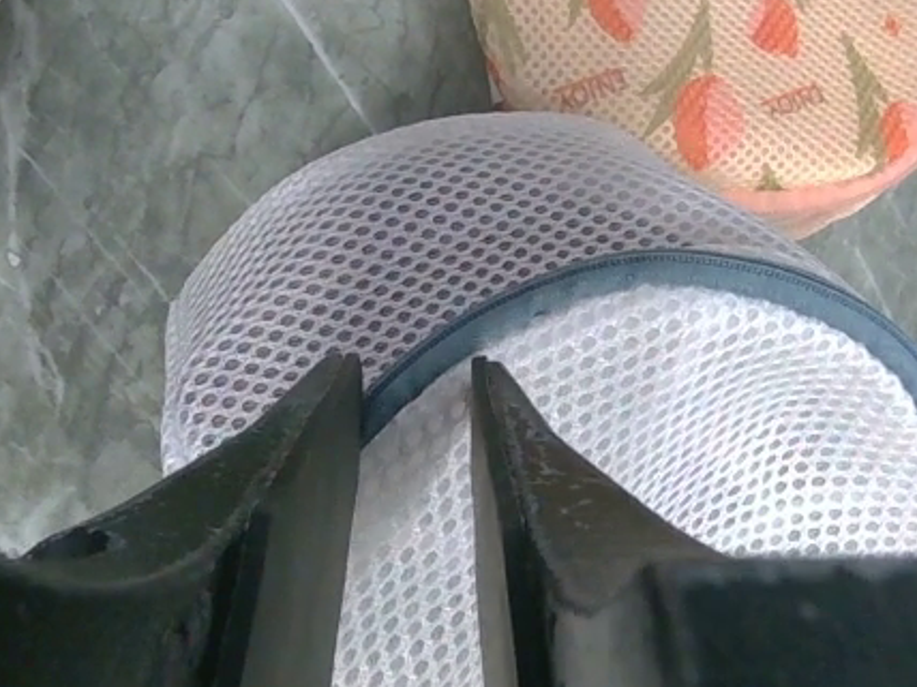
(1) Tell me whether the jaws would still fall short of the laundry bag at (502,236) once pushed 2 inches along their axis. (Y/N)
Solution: N
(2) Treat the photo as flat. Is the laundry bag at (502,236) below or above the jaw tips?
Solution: above
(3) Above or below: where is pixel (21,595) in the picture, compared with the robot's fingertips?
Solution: below
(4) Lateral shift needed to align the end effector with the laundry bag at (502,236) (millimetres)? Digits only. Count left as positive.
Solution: -15
